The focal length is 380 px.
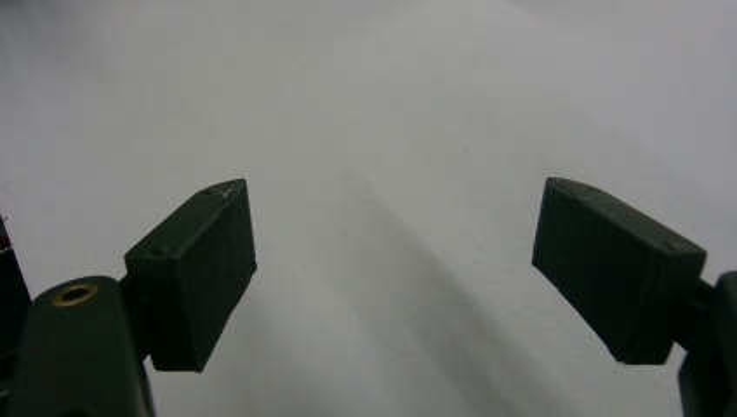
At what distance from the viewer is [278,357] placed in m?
0.140

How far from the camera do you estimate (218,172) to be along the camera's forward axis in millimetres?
183

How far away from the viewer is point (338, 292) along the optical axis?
0.490 feet

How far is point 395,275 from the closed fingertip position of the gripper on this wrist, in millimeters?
43

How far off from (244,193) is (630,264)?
3.46 inches

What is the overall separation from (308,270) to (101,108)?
0.160 metres

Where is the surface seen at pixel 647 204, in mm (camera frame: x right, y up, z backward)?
(115, 2, -154)

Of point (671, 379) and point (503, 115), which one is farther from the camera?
point (503, 115)

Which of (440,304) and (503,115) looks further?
(503,115)

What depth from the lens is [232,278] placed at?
9.0 centimetres

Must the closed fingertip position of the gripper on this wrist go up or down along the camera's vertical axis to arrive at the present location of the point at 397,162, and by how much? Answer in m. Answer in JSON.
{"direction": "up", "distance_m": 0.028}

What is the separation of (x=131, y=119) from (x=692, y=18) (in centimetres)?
30.8

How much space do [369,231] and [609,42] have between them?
16.6cm

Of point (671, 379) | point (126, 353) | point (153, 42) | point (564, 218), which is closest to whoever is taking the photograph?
point (126, 353)

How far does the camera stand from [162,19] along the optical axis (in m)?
0.245

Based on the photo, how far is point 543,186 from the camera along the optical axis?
0.535ft

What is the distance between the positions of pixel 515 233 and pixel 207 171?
14.4cm

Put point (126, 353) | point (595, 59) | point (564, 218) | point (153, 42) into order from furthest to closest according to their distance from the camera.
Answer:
1. point (153, 42)
2. point (595, 59)
3. point (564, 218)
4. point (126, 353)

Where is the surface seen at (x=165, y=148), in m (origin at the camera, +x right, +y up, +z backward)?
(-0.104, 0.031, -0.193)

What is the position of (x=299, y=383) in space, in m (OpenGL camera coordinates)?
(-0.024, -0.063, -0.135)

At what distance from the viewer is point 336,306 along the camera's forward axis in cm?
14.7

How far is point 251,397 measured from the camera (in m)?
0.134

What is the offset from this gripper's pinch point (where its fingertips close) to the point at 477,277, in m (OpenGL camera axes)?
(0.034, -0.020, -0.035)

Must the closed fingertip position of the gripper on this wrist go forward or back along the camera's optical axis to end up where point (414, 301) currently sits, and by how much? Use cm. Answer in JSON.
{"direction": "forward", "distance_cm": 3.2}

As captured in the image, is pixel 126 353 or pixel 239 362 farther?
pixel 239 362

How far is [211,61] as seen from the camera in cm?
22.1

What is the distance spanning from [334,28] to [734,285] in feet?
0.711
